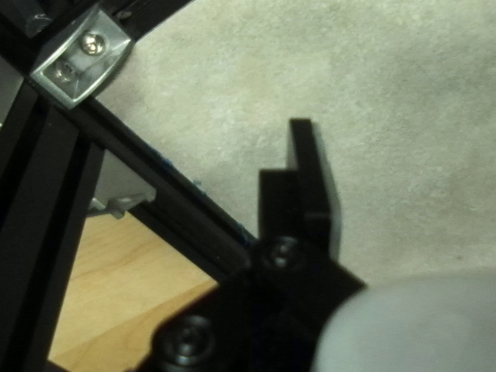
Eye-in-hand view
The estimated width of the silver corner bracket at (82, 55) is 0.023 meters.
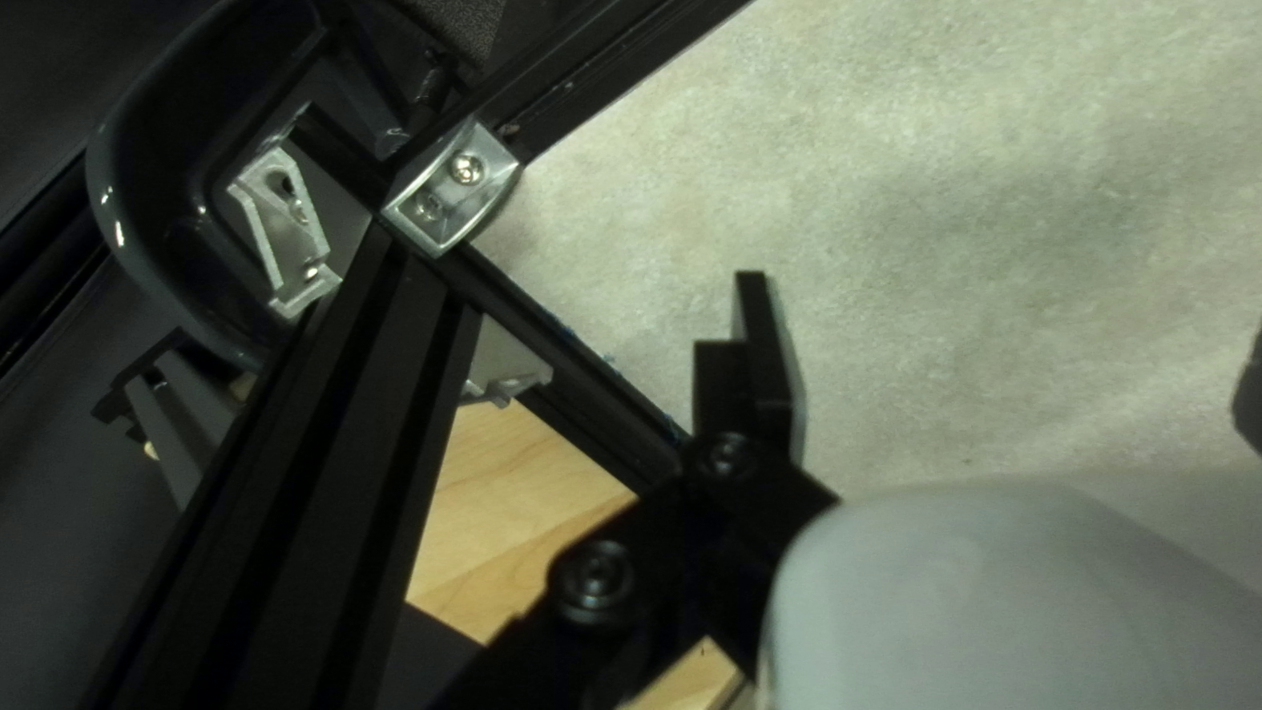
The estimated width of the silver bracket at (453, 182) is 0.023 meters.
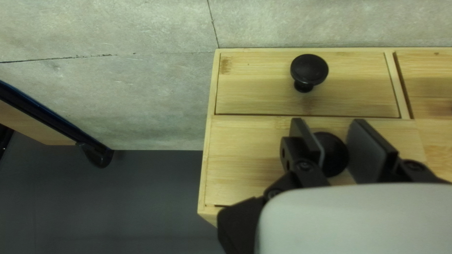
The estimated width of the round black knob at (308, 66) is 0.029 meters.
